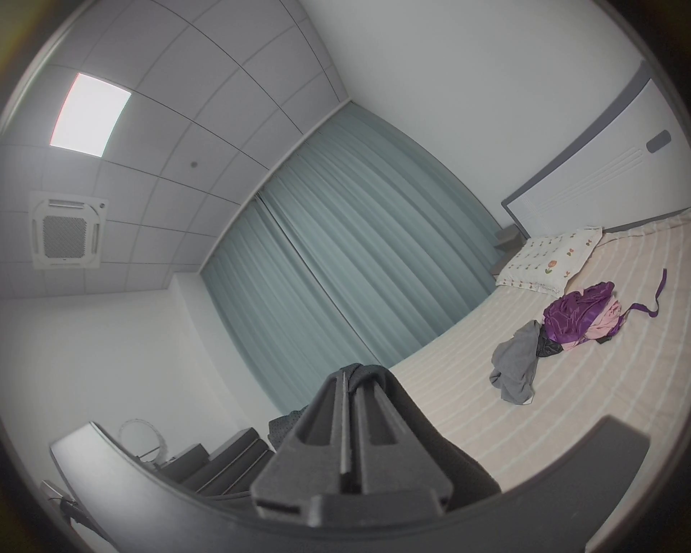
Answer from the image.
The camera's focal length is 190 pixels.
- With the point at [320, 156] as zero, what's the depth of the point at [232, 257]? Report lengths in cm. A rough figure will do. Write numbers in words.
- forty-two centimetres
- Estimate the distance between the camera and the point at [387, 266]. Report lengths in cm. A rough figure will do. Write numbers in words.
- one hundred sixty-nine centimetres
- Figure out whether the point at [506, 273] or the point at [222, 244] is nearer the camera.
- the point at [506, 273]
- Can you tell how far the point at [477, 221] is from the camera? Report lengths in cm. A rough figure will do. Write numbers in words.
- one hundred forty-four centimetres
- Distance, the point at [320, 156] to the point at [232, 257]? Report lengths in cm. A rough figure will do. Write numbers in words.
- one hundred seventy-two centimetres
- Range to the point at [305, 192]? Report lengths in cm. A rough figure will do. Write numbers in words.
- one hundred ninety-five centimetres
